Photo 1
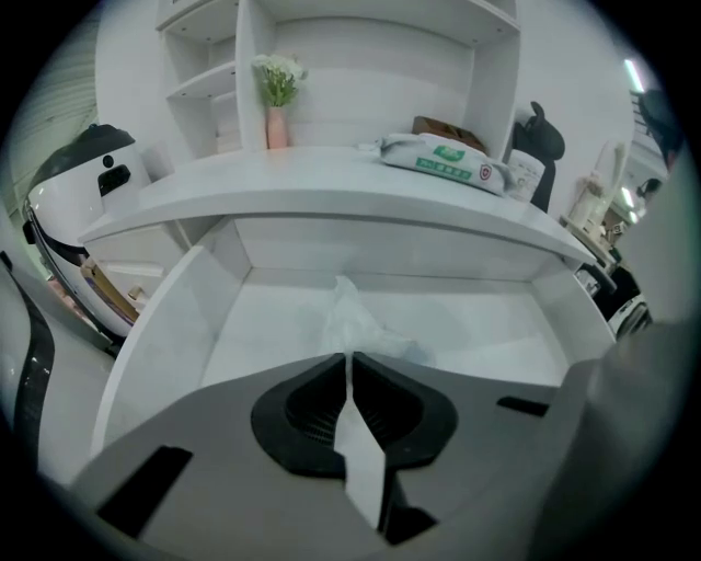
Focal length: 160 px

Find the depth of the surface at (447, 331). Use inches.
6.5 inches
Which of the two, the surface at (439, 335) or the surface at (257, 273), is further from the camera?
The surface at (257, 273)
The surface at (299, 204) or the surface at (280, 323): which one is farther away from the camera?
The surface at (280, 323)
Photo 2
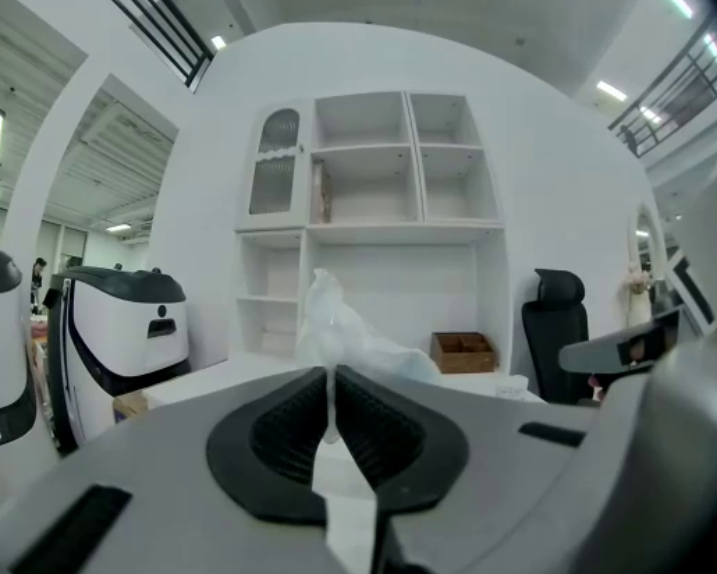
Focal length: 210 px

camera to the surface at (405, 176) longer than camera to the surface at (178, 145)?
No
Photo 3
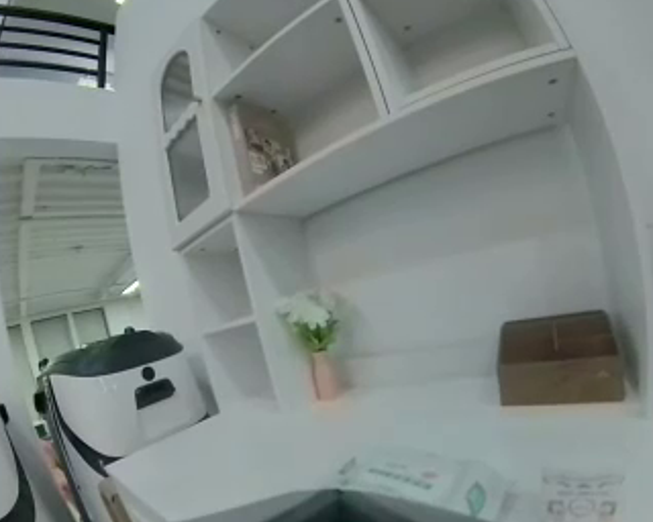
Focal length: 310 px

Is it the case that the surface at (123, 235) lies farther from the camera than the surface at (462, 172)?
Yes
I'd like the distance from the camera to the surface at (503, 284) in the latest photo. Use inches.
23.2 inches
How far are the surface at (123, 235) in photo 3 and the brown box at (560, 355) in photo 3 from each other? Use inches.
157.4 inches
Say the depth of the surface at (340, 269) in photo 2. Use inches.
35.7 inches
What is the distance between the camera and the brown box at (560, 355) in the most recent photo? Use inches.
14.8 inches
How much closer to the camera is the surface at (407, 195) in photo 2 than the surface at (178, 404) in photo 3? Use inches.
7.6 inches
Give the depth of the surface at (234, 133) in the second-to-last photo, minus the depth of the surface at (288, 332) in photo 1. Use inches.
32.0 inches
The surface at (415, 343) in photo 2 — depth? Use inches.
34.4 inches
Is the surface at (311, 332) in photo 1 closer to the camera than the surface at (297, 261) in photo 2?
Yes
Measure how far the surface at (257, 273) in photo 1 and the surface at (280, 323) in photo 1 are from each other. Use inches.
3.4 inches
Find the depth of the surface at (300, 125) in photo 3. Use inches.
35.1 inches
